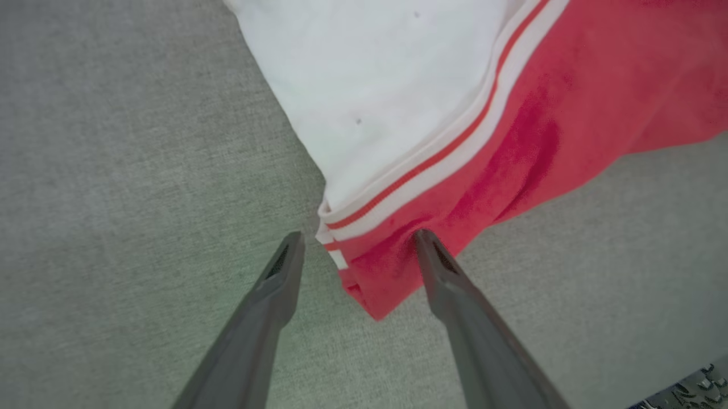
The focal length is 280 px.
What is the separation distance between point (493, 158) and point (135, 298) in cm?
15.8

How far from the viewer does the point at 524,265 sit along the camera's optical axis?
12.3cm

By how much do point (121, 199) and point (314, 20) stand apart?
0.11 metres

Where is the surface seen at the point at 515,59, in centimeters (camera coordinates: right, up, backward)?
(6.1, 5.3, -11.1)

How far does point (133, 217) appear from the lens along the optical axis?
11.2 cm

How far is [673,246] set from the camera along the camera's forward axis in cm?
12.8

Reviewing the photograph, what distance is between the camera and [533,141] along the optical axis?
11.5 centimetres

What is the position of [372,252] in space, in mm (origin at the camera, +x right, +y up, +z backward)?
(3, -23, -106)

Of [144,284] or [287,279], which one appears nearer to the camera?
[287,279]

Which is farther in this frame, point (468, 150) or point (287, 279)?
point (468, 150)

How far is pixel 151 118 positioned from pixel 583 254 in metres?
0.20

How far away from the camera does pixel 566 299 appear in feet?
0.41

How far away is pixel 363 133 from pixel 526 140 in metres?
0.07

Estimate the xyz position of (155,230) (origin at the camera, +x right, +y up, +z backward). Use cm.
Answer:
(-8.5, -1.6, -11.2)

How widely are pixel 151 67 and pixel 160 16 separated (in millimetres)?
23

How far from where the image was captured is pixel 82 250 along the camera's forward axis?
110mm

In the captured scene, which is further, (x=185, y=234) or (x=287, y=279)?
(x=185, y=234)

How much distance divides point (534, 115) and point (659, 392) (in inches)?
6.54

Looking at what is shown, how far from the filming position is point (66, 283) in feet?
0.36

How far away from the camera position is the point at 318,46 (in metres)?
0.11

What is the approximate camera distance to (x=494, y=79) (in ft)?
0.36
